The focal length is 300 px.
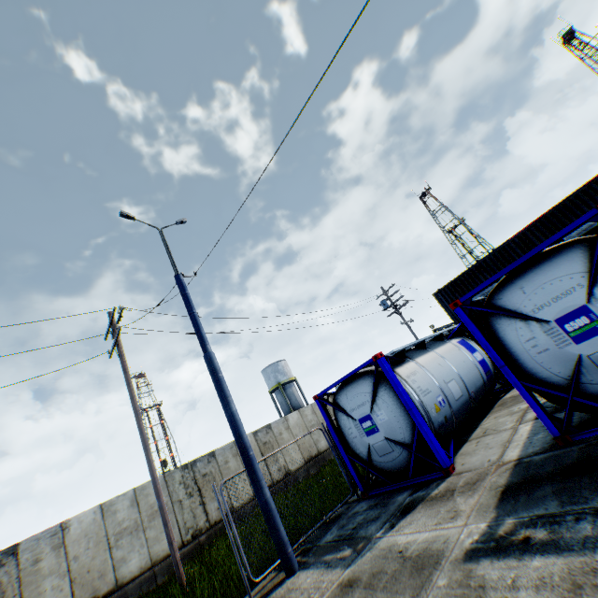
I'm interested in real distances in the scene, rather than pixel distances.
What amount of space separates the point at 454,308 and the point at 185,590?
10069mm

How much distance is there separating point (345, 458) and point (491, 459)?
390cm

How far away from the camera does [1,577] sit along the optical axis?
9578mm

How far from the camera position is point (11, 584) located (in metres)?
9.62

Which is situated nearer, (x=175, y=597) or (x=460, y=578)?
(x=460, y=578)

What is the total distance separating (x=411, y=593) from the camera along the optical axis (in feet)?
12.1

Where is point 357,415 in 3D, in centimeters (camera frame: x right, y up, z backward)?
(163, -324, -833)

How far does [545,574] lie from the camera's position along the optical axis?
116 inches

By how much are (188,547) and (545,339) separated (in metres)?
15.0

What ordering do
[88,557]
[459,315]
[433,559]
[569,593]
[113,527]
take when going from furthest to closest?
[113,527]
[88,557]
[459,315]
[433,559]
[569,593]

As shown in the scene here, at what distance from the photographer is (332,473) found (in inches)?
535

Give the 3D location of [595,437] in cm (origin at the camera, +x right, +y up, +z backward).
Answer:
(481, -225, -485)

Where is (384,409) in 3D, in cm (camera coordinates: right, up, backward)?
(222, -288, -777)

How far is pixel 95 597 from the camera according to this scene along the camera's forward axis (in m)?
10.4

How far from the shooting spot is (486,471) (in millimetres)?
5805

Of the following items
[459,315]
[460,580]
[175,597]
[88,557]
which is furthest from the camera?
[88,557]

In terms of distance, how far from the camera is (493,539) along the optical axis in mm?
3828

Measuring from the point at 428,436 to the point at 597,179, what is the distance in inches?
658

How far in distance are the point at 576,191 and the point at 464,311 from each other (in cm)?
1515

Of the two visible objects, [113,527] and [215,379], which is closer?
[215,379]

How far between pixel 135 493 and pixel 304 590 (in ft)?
35.0

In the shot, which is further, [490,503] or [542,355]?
[542,355]

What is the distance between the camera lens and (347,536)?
638 cm
